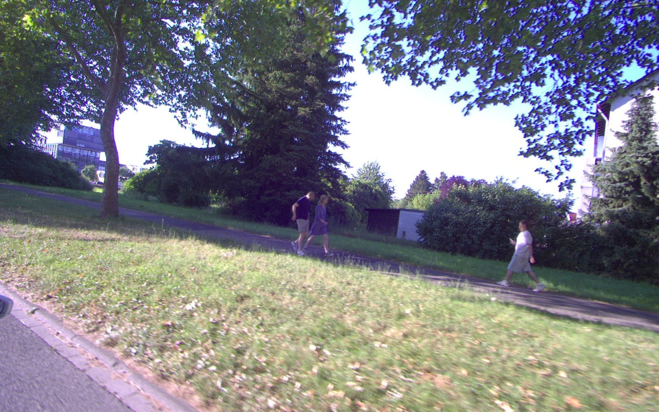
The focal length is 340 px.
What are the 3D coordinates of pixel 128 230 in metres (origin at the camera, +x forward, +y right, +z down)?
(10.22, -6.11, 0.44)

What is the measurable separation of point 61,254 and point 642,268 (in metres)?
21.9

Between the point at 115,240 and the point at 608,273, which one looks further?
the point at 608,273

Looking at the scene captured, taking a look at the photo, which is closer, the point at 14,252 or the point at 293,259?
the point at 14,252

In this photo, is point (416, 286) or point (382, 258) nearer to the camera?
point (416, 286)

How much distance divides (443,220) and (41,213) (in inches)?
710

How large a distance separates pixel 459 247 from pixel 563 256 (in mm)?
5458

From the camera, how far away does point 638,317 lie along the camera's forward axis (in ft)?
22.6

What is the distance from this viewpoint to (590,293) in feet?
28.4

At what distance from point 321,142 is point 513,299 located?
20355 millimetres

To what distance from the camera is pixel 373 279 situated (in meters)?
7.19

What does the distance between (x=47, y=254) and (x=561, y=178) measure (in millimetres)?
11515

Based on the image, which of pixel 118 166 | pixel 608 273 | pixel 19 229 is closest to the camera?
pixel 19 229

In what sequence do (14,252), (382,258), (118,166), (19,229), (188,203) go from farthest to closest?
(188,203)
(118,166)
(382,258)
(19,229)
(14,252)

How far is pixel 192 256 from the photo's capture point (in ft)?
23.3

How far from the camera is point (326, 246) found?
10223 mm

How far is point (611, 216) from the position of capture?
16717 mm

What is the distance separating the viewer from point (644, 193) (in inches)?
644

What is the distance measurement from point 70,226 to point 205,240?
3.76m

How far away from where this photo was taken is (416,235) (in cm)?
2538

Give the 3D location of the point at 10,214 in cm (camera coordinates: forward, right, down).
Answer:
(1097, -1037, -2)

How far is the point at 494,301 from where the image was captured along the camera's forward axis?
6.38 metres

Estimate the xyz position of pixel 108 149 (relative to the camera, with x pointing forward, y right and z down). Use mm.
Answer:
(11790, -7728, -2189)
